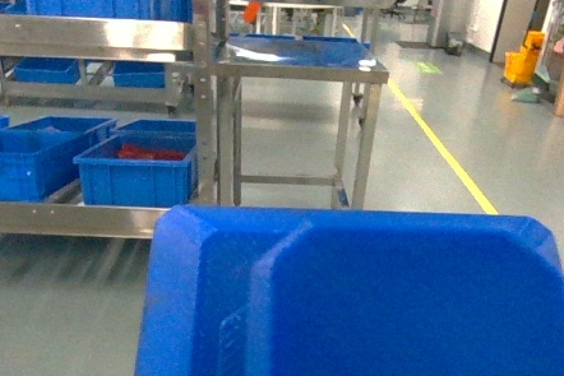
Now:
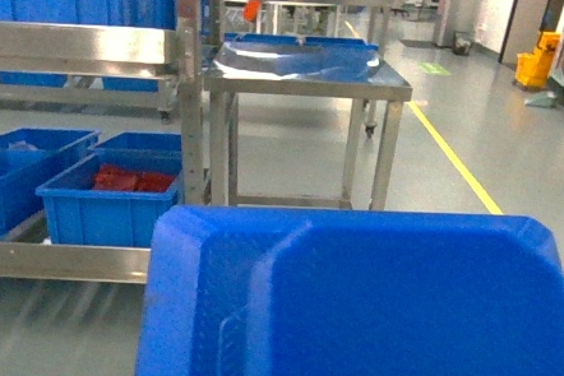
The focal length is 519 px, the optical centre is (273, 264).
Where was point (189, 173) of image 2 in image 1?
[202, 146]
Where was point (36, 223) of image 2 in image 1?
[71, 190]
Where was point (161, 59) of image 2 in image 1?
[180, 46]
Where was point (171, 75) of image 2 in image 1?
[186, 62]
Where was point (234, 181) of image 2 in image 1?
[238, 165]
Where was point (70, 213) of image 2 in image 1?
[102, 178]
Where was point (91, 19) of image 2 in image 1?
[124, 15]
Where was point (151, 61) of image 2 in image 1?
[172, 48]
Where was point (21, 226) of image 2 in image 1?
[58, 192]
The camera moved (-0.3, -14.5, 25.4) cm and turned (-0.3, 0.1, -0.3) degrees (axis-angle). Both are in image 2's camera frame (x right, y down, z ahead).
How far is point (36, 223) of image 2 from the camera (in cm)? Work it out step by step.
Match in image 1: (71, 190)
Lens distortion: small
Corrected for the turn = (71, 190) rotated by (0.3, -0.1, 0.3) degrees = (70, 186)
Parallax in y = 186 - 223 = -37 px
Pixels from centre = 186 - 264 = -78 px
Depth = (focal length × move down - pixels from centre × move ahead) / parallax = (519 × (-14.5) - (-78) × 25.4) / (-37) = (-7525.5 - (-1981.2)) / (-37) = -5544.3 / (-37) = 149.8 cm
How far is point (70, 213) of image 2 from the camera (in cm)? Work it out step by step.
Match in image 1: (102, 178)
Lens distortion: small
Corrected for the turn = (102, 178) rotated by (0.3, -0.1, 0.3) degrees = (101, 174)
Parallax in y = 174 - 213 = -39 px
Pixels from centre = 174 - 264 = -90 px
Depth = (focal length × move down - pixels from centre × move ahead) / parallax = (519 × (-14.5) - (-90) × 25.4) / (-39) = (-7525.5 - (-2286)) / (-39) = -5239.5 / (-39) = 134.3 cm
